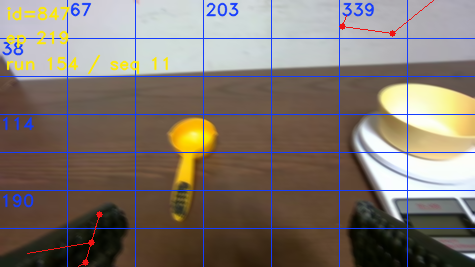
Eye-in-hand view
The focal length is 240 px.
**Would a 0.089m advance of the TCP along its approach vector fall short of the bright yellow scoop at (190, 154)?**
Yes

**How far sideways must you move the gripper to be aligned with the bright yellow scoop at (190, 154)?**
0.067m left

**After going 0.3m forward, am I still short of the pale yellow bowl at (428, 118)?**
No

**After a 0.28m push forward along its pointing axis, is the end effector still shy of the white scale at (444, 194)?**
No

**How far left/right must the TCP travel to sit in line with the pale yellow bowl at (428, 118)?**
0.253m right

